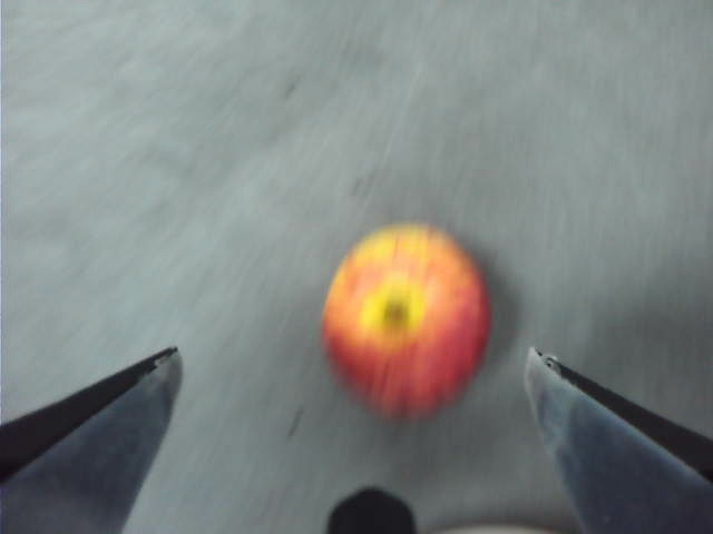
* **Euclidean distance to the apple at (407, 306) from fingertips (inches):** 2.3
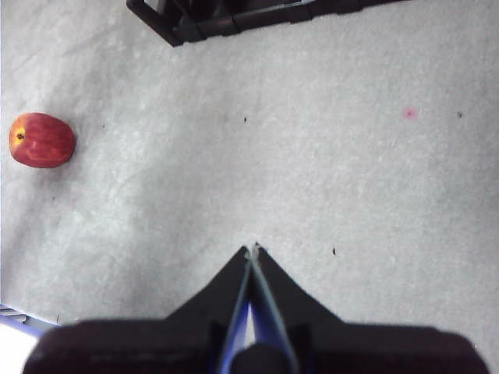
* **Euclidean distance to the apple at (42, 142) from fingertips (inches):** 16.3
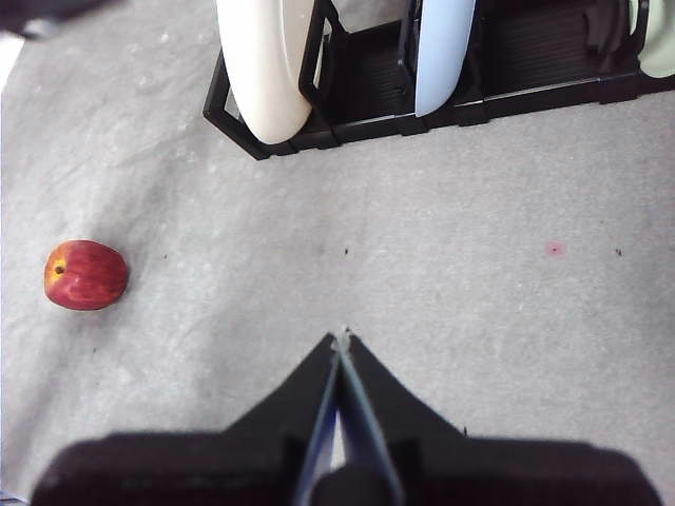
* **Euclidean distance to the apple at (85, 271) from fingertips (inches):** 16.5
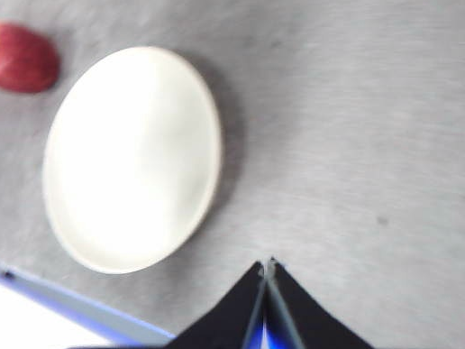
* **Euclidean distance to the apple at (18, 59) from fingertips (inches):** 15.8
